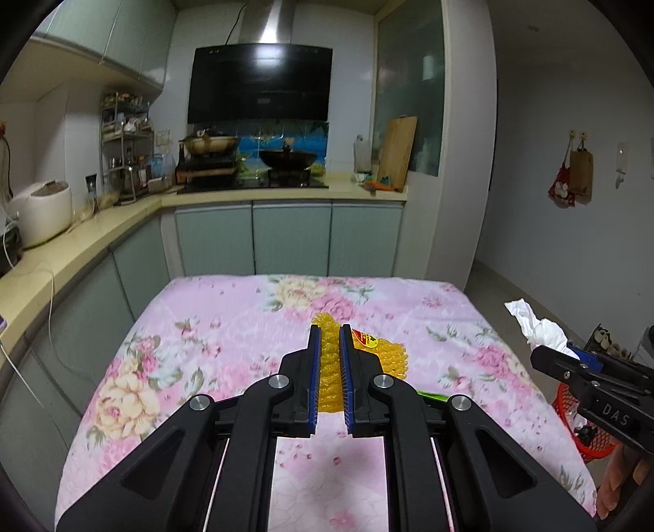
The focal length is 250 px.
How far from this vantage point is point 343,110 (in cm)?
141.2

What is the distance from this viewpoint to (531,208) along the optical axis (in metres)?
1.588

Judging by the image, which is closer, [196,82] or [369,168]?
[196,82]

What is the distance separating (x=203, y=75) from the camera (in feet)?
3.269

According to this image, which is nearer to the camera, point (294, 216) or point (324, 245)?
point (294, 216)

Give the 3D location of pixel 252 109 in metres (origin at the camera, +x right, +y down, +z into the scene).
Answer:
(-0.426, -0.935, 1.193)

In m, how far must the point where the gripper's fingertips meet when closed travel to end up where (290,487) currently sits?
0.178

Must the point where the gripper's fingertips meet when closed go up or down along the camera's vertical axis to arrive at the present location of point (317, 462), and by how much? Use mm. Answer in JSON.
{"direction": "down", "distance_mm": 158}

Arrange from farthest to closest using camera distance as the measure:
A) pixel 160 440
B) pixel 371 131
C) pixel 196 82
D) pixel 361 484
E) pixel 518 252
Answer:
pixel 518 252
pixel 371 131
pixel 196 82
pixel 361 484
pixel 160 440

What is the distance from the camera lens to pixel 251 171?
4.813ft

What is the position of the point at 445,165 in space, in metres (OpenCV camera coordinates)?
(0.486, -0.434, 0.885)

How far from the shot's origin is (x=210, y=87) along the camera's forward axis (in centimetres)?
105.0

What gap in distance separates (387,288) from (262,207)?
2.454 ft

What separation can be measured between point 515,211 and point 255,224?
7.101 feet

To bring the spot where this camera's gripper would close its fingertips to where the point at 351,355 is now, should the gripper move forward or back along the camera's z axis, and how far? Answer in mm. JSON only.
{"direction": "back", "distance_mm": 36}

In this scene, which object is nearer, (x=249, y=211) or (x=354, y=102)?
(x=249, y=211)

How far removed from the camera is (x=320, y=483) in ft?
0.590

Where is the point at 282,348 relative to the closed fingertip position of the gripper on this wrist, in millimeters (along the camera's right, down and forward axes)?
(-64, 76, 221)

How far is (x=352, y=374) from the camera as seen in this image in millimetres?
83

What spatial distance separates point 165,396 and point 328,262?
1.066 m

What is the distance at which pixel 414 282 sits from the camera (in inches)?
21.53

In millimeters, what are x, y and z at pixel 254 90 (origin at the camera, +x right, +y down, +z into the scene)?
(-413, -1041, 1135)

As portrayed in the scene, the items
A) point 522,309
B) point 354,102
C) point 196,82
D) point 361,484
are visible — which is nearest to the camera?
point 522,309

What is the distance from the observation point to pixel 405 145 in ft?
3.597

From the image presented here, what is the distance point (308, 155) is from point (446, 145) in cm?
67.4

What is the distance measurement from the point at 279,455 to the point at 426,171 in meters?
1.151

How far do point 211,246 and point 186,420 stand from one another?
1.139m
